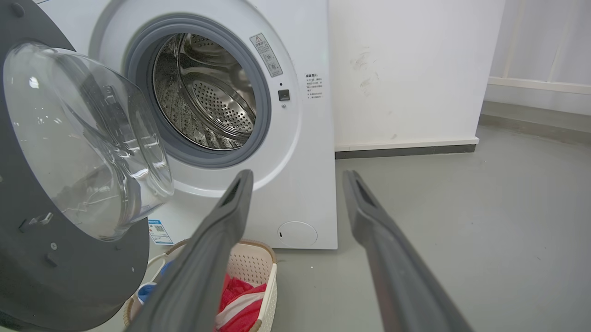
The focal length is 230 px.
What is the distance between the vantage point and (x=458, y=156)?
41.67 inches

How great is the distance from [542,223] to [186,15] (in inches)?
43.67

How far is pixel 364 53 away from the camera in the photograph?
36.59 inches

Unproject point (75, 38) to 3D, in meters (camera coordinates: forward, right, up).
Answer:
(0.453, -0.455, 0.262)

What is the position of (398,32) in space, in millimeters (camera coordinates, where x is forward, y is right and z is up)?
(873, 405, 510)

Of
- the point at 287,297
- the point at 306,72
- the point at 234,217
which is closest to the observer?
the point at 234,217

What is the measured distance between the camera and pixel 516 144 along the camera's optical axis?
107.1cm

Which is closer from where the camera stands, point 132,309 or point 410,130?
point 132,309

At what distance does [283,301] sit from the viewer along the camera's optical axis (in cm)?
59.1

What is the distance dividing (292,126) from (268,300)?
0.356 m

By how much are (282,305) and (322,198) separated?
0.296 m

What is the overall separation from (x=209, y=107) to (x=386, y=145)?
0.819 metres

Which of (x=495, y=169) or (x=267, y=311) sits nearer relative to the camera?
(x=267, y=311)

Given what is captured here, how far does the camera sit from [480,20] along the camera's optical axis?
81.2 cm

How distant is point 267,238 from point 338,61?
75.3cm

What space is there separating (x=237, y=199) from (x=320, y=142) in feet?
1.356

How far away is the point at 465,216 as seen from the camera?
745mm

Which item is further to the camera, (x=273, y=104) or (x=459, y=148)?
(x=459, y=148)

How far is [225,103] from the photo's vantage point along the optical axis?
888mm

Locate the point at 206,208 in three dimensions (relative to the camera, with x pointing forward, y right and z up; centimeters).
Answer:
(64.3, -24.5, -12.6)

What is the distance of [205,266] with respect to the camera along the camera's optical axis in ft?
0.232

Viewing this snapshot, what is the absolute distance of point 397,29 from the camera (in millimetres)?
868

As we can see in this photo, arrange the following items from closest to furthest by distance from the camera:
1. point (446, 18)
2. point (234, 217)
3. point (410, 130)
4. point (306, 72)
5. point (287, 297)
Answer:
point (234, 217) < point (306, 72) < point (287, 297) < point (446, 18) < point (410, 130)
